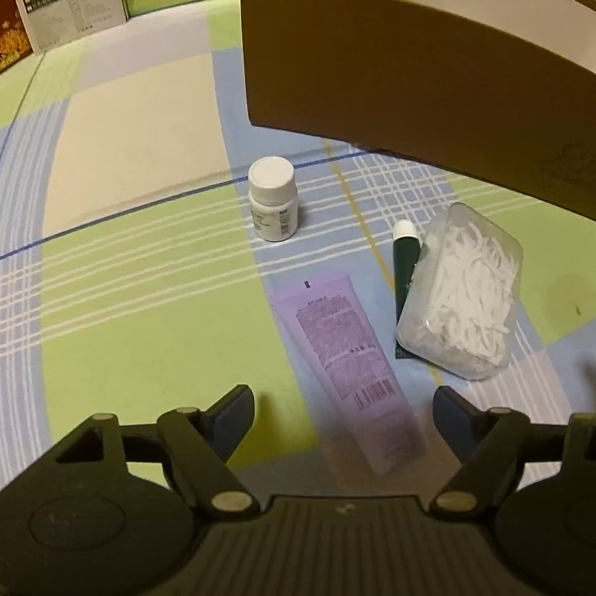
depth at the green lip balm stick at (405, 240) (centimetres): 21.7
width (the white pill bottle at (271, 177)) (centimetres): 2.6
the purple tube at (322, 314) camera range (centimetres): 20.6
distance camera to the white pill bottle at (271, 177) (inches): 7.4
